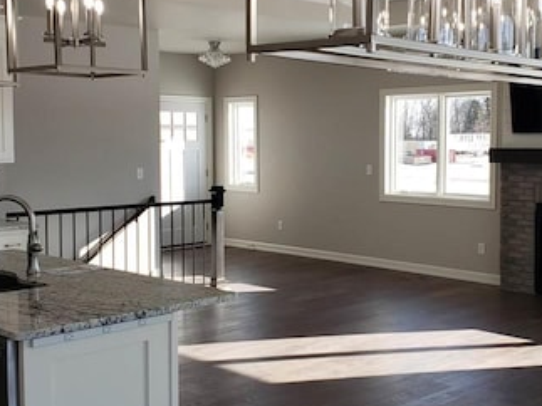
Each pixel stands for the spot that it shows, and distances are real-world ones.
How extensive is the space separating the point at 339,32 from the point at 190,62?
10.3 metres

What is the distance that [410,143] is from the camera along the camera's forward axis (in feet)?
30.7

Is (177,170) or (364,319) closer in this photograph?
(364,319)

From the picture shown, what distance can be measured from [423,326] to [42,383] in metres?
4.23

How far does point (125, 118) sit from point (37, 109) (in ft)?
3.03

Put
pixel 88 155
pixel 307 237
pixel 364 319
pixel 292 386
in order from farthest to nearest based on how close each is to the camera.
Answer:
pixel 307 237 → pixel 88 155 → pixel 364 319 → pixel 292 386

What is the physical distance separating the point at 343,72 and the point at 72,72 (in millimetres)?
6875

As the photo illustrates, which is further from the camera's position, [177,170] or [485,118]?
[177,170]

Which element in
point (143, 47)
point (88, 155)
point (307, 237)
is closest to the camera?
point (143, 47)

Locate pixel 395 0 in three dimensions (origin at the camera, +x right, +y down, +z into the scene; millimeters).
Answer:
(1154, -1879, 7498)

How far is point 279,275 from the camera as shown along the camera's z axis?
9069 millimetres

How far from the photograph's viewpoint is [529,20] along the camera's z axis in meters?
2.10

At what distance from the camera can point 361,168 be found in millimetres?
9820

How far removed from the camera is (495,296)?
781 centimetres

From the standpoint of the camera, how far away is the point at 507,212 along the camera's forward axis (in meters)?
8.03

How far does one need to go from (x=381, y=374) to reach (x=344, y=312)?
1889 millimetres

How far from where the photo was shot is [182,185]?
11.7 m

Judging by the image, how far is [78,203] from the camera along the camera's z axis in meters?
8.28

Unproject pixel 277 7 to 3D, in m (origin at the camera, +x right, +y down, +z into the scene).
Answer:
(0.07, -1.89, 7.91)

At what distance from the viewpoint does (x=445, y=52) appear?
1694 mm

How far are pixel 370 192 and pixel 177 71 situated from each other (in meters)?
3.51

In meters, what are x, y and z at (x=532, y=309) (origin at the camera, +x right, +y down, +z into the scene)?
(2.35, 0.96, 7.18)

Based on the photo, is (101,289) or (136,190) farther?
(136,190)
